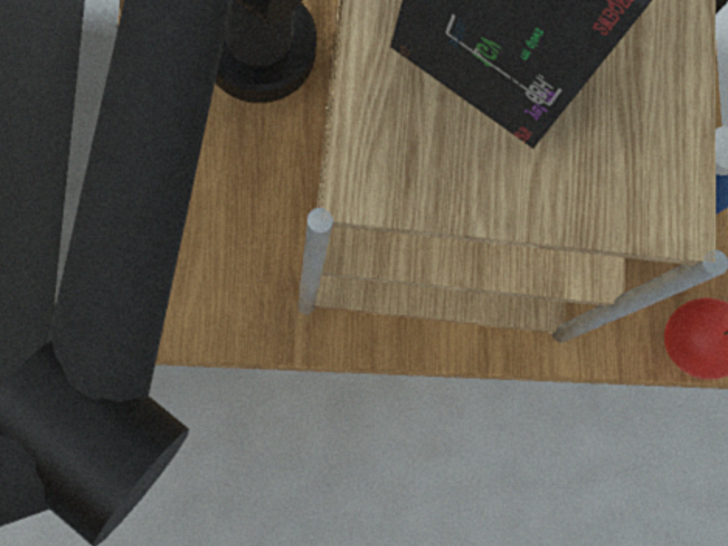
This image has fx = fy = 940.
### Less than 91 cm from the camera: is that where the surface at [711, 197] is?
yep

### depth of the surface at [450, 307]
76.6 cm

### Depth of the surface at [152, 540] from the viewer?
142.2 cm

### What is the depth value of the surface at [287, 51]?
77.2 cm

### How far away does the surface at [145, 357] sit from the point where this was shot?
46.7 cm

